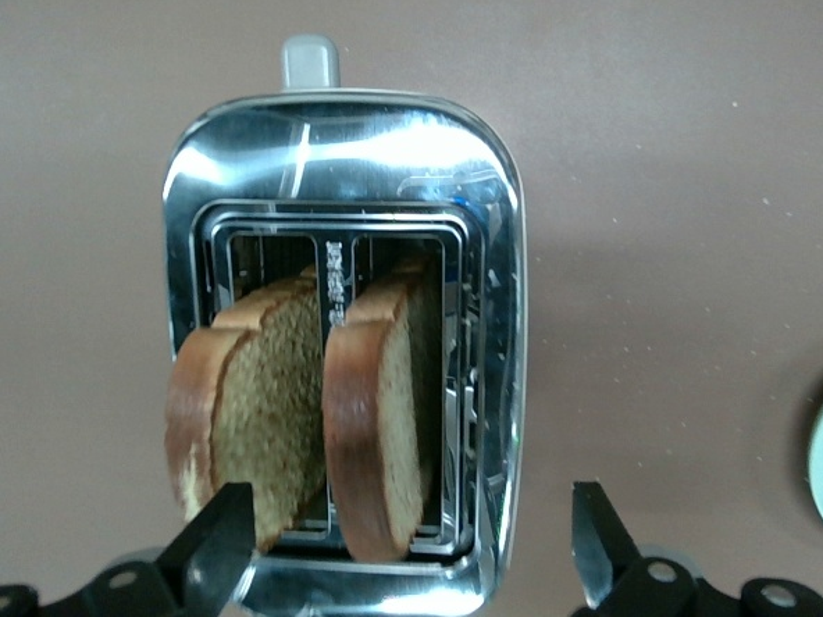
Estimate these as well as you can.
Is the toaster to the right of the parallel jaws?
No

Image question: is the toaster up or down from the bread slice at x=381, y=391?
Up

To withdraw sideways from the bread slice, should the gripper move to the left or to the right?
Right

